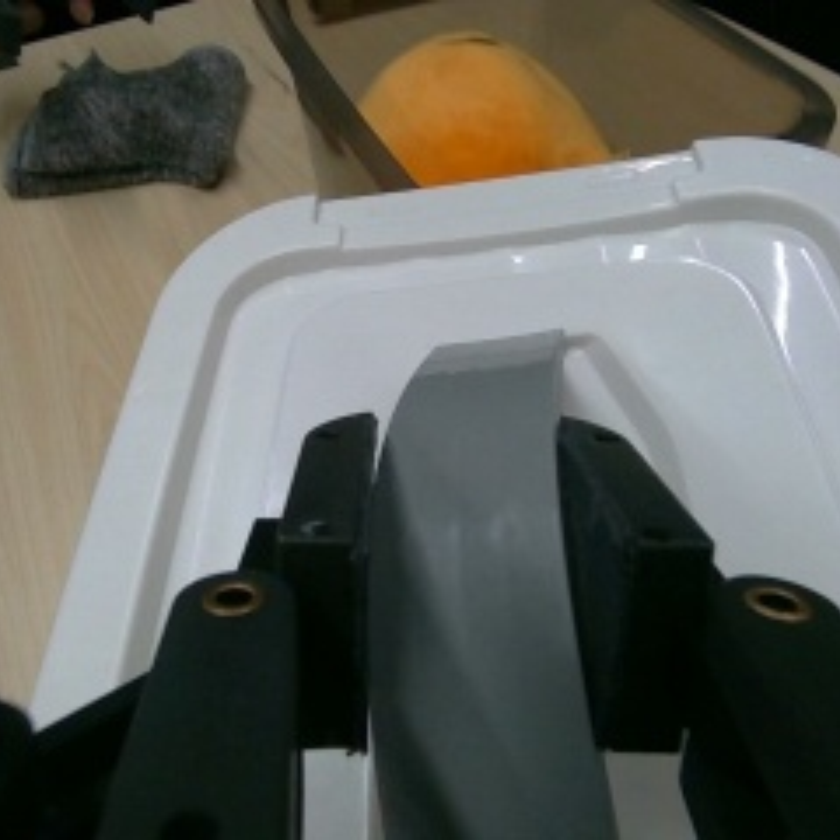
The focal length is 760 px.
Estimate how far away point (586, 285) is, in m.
0.167
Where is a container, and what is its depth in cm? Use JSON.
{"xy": [677, 82], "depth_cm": 32.8}
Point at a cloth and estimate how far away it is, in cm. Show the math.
Pixel: (141, 127)
Endpoints: (22, 128), (239, 115)
Size in pixels = √((239 - 22)² + (128 - 115)²) = 217 px
Real size ≈ 13.6 cm
Distance = focal length × real size / size in pixels = 760 × 13.6 / 217 = 47.6 cm
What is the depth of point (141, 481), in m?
0.144
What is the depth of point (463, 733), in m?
0.073
